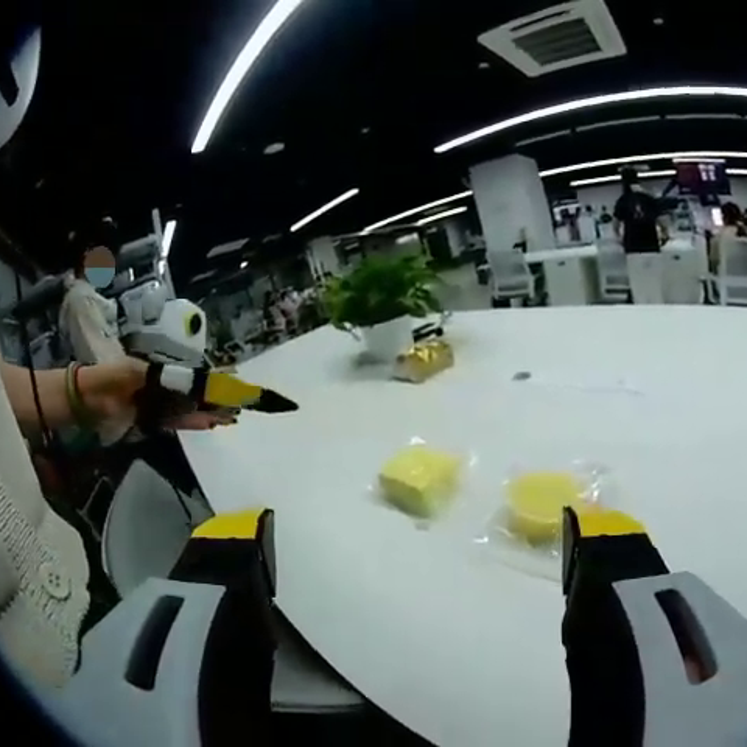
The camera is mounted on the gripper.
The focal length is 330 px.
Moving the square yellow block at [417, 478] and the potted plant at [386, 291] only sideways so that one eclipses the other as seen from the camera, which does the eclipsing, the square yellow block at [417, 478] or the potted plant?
The square yellow block
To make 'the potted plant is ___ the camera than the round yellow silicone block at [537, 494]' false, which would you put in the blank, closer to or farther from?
Closer to
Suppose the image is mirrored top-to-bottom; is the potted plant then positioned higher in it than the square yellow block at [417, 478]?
No
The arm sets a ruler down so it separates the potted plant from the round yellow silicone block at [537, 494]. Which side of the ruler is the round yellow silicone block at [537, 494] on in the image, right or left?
Right
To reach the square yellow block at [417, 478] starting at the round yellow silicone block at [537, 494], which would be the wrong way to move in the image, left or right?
Right
